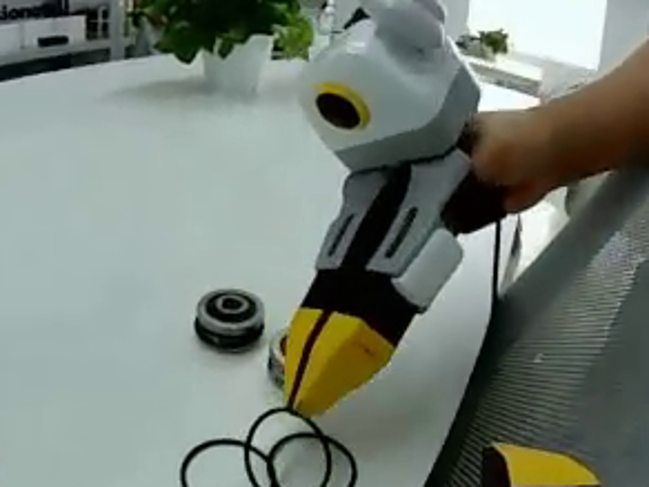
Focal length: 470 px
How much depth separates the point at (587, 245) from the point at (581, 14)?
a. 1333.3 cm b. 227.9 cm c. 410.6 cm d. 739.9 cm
c
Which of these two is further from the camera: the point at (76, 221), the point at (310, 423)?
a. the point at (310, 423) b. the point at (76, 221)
b
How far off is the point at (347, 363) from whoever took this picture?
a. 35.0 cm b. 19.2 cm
b
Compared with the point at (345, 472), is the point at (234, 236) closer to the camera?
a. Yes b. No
b
